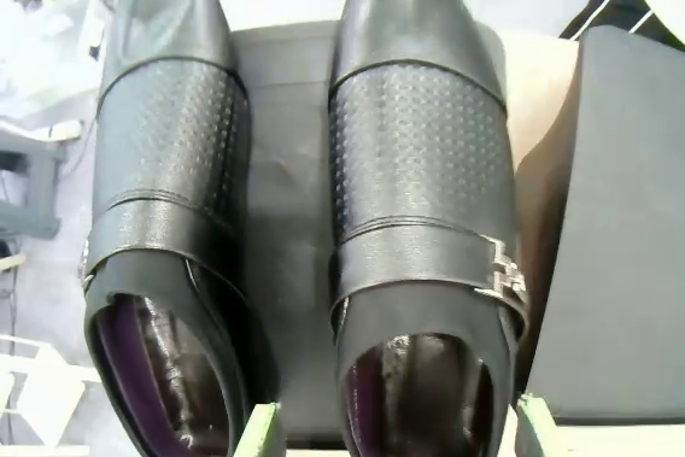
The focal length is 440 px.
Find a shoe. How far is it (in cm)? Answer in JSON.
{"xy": [429, 287], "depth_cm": 14.6}
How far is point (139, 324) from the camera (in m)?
0.204
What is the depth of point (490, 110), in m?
0.176
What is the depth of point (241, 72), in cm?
20.4
